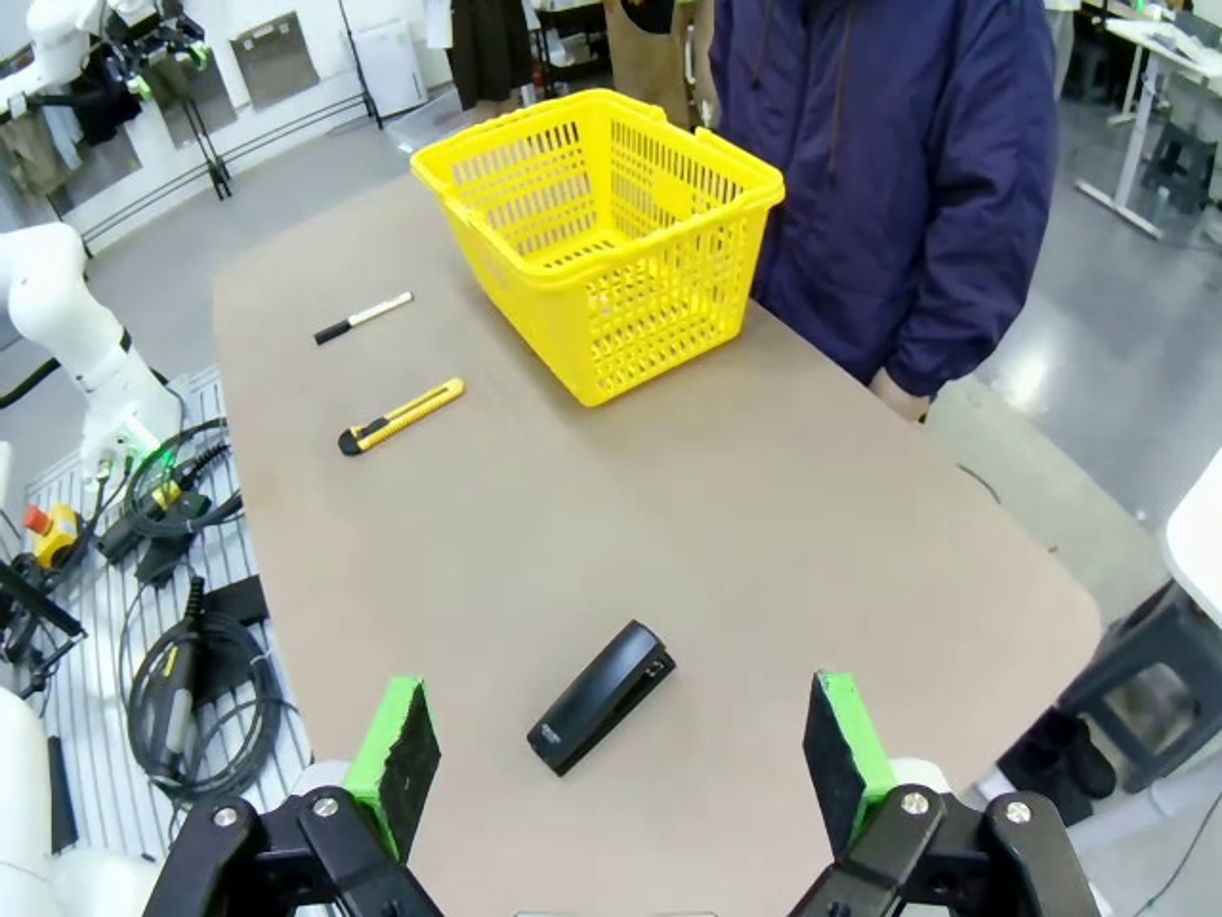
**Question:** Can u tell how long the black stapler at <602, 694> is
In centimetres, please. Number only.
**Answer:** 11.4

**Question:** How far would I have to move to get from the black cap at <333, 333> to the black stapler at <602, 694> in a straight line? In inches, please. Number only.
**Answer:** 23.6

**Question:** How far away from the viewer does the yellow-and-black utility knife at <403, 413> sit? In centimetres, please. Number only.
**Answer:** 69.3

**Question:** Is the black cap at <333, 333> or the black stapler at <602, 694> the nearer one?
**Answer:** black stapler

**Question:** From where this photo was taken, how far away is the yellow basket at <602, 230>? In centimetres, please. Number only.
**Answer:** 85.7

